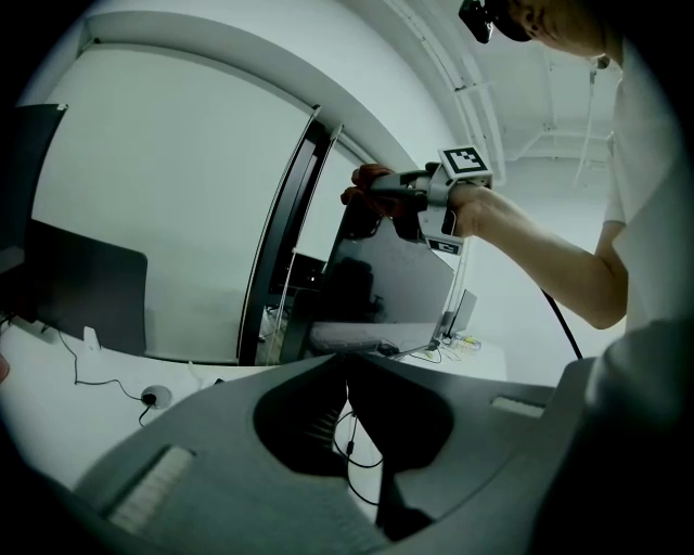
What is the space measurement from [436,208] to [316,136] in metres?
0.771

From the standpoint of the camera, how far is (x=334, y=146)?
0.687 meters

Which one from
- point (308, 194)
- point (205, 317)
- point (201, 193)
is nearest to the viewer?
point (201, 193)

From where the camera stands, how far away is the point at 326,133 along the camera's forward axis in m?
0.677

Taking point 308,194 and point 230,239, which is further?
point 308,194

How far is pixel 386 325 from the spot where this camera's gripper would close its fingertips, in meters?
0.324

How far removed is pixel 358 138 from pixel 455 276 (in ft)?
5.734

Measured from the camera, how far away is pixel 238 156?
42.2 cm

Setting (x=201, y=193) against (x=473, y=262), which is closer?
(x=201, y=193)

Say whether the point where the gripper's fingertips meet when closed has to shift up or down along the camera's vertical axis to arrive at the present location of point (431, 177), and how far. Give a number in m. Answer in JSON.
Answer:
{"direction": "up", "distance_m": 0.197}

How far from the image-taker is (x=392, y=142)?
677 millimetres

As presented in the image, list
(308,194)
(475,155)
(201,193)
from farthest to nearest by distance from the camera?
1. (308,194)
2. (201,193)
3. (475,155)

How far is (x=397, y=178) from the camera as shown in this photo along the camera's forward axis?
0.764 ft

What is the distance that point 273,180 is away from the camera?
51.9cm

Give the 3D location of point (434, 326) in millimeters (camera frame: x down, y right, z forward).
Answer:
(232, 384, 644)

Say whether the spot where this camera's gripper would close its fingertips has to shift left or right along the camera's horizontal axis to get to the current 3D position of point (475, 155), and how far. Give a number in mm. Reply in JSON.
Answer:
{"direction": "right", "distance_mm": 178}

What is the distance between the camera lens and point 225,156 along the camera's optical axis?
1.301 ft

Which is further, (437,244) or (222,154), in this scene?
(222,154)

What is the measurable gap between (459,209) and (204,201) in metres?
0.648

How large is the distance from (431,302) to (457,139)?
195.8 centimetres

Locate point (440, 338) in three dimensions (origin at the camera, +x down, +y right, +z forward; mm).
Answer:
(566, 821, 1250)

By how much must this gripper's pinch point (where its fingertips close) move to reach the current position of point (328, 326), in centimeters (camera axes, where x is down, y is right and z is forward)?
(4.7, -4.2, 18.8)

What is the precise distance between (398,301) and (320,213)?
52.6cm

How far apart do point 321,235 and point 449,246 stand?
0.610 m

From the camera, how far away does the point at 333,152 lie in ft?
2.265

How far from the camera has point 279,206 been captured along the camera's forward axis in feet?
2.015

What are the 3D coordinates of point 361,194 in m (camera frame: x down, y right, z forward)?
(-0.141, 0.028, 0.273)
